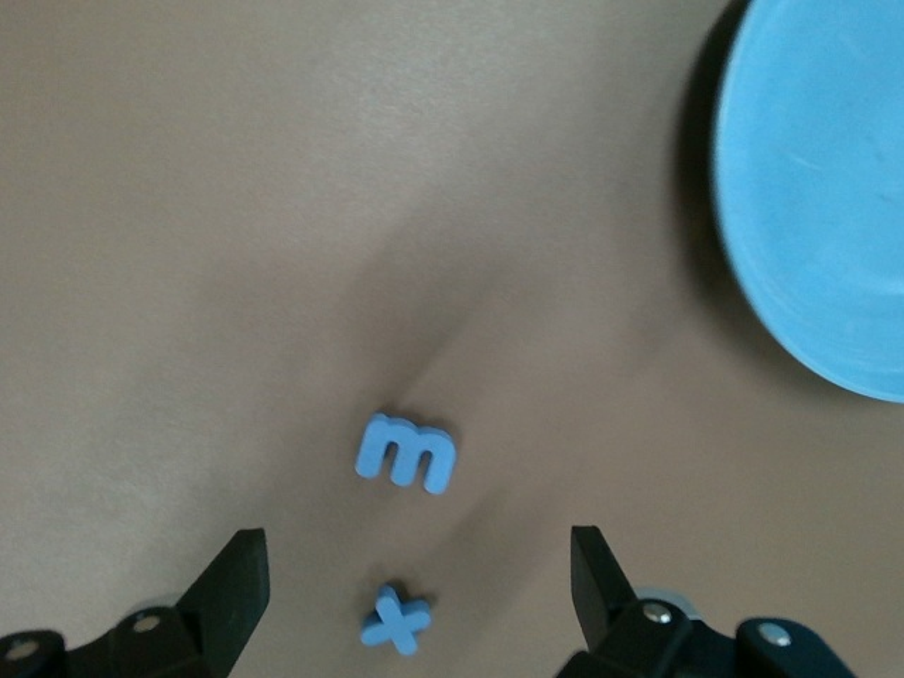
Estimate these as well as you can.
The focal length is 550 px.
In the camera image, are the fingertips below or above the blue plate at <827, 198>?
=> The fingertips appear below the blue plate at <827, 198> in the camera image.
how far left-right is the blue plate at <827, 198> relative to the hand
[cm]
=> Estimate: 15.7 centimeters right.
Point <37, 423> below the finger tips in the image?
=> No.
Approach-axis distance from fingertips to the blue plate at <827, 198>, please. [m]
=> 0.060 meters forward.
